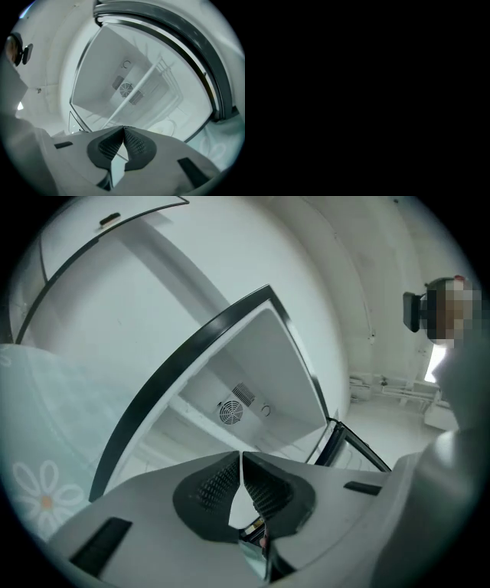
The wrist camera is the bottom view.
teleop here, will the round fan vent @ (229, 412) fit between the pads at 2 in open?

No

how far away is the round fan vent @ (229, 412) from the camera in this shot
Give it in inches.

About 14.1 in

